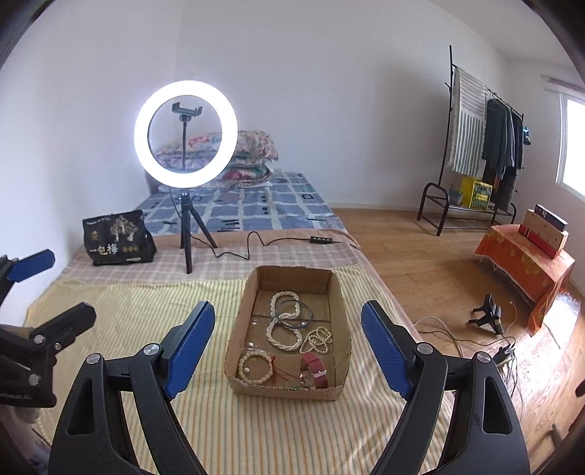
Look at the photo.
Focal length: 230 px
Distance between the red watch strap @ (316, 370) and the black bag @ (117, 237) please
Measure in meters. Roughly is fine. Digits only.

0.61

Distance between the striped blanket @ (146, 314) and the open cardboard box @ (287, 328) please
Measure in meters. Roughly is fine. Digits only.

0.30

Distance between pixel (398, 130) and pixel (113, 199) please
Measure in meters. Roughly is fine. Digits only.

2.11

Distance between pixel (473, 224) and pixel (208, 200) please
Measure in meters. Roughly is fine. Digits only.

2.54

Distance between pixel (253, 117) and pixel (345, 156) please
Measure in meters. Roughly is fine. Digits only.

0.81

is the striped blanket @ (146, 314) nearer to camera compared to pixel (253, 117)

Yes

